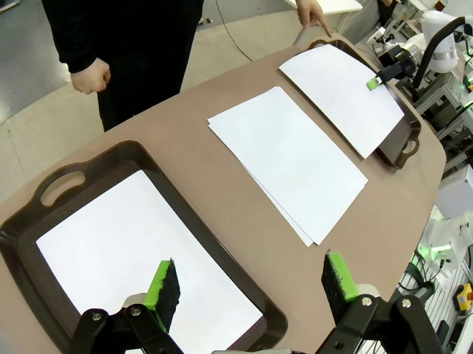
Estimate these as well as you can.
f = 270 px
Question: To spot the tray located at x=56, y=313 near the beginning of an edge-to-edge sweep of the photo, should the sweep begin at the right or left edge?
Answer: left

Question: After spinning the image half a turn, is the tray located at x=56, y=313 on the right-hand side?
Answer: yes

